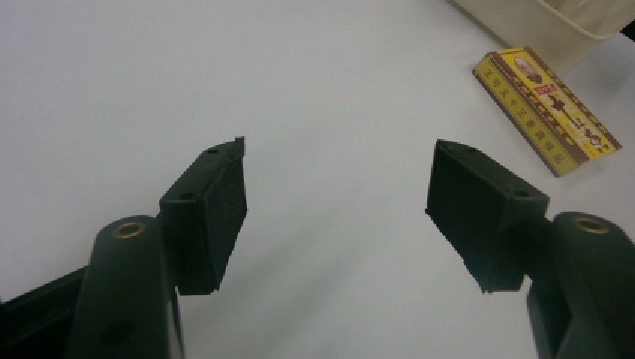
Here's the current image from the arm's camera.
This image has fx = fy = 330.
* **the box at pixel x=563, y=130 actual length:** 12cm
